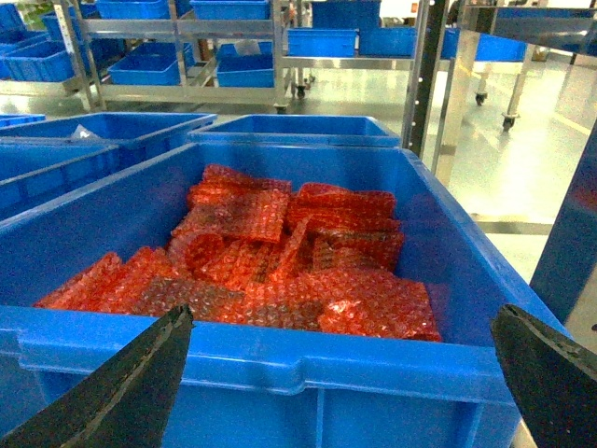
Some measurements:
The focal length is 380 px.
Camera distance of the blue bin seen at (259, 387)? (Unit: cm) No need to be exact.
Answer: 15
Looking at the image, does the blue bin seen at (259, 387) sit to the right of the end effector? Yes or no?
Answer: no
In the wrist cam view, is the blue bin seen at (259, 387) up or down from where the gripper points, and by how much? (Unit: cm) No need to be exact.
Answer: down: 6
